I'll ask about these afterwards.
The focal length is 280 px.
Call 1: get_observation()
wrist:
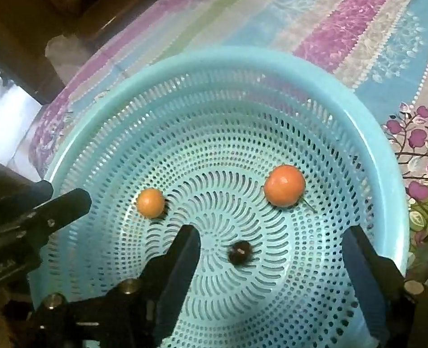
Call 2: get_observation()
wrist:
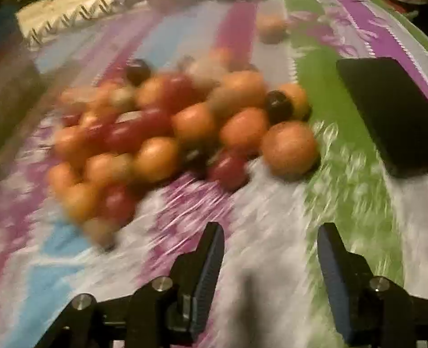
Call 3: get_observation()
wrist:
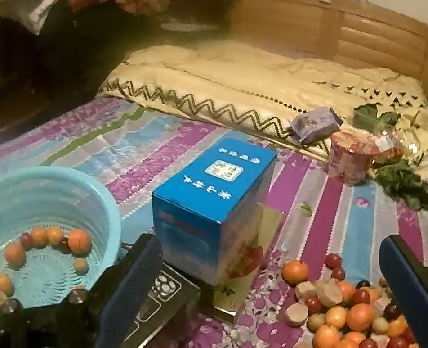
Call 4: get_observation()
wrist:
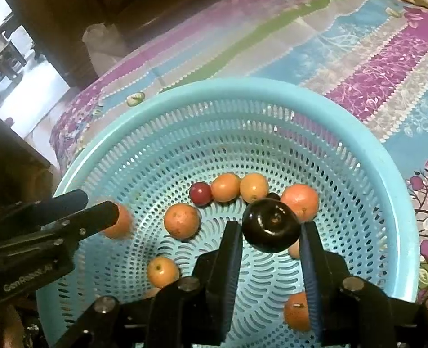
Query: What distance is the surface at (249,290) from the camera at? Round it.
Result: about 27 centimetres
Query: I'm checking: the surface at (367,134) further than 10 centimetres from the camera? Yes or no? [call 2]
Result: yes
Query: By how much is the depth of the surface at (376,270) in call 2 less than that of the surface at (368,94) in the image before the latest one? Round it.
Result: 97 centimetres
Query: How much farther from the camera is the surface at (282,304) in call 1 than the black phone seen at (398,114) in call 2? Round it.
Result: 4 centimetres
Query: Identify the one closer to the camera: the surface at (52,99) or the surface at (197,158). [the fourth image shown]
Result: the surface at (197,158)
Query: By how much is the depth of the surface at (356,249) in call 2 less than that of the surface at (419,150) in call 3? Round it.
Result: 51 centimetres
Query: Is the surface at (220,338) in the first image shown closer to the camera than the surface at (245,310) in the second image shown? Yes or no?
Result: no
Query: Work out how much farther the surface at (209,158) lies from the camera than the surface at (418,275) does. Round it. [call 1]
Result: about 20 centimetres
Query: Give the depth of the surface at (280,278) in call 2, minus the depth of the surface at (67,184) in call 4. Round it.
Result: -13 centimetres
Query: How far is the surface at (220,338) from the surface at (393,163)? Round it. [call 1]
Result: about 22 centimetres
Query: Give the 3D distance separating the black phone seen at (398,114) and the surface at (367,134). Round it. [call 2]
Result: about 4 centimetres
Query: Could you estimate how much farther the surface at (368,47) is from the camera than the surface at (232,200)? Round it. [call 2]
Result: about 8 centimetres
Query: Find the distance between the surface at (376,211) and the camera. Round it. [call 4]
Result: about 18 centimetres
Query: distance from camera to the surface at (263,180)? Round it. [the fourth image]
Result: about 30 centimetres
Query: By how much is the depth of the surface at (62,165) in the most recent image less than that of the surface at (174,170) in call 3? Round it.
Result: 16 centimetres
